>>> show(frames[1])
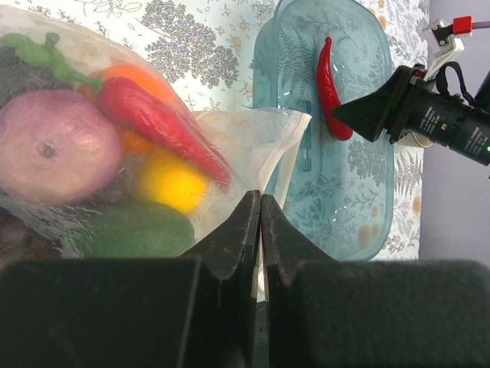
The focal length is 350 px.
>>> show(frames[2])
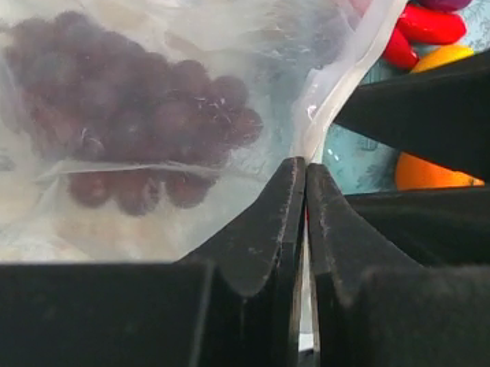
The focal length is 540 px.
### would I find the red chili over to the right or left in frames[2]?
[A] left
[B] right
[B]

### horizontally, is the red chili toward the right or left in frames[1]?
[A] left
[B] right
[A]

